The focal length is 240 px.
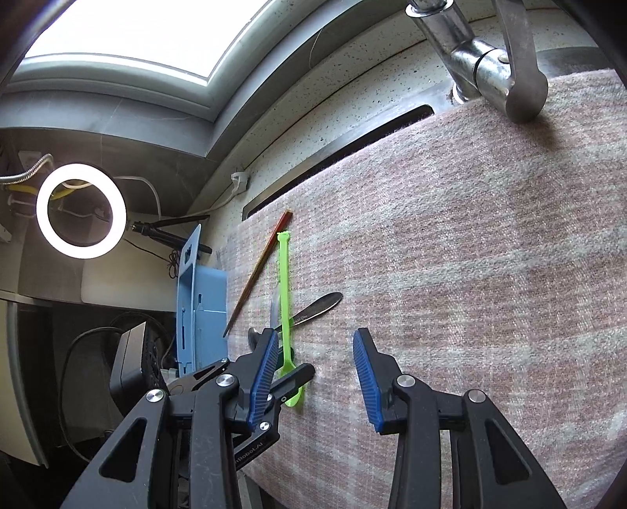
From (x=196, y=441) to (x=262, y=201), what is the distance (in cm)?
35.9

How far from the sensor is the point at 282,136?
357 millimetres

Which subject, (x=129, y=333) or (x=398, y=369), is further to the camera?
(x=129, y=333)

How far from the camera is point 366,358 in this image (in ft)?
0.310

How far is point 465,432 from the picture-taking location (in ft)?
0.172

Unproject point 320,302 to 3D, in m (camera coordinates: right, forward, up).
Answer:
(0.004, 0.200, -0.025)

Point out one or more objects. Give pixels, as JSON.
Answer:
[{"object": "ring light", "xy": [80, 212]}, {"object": "green spoon", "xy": [285, 298]}]

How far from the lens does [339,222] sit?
195 mm

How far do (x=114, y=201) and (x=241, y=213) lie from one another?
0.292 meters

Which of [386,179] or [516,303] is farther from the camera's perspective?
[386,179]

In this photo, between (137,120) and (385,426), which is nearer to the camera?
(385,426)

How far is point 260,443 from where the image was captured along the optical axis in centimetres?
13.3

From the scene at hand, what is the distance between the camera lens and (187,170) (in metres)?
0.443

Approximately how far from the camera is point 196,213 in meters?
0.610

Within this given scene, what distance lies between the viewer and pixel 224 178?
472 mm

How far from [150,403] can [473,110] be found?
0.228 m

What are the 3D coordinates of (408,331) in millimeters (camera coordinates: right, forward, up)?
(58, 139, -37)

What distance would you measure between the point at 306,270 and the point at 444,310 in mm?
130
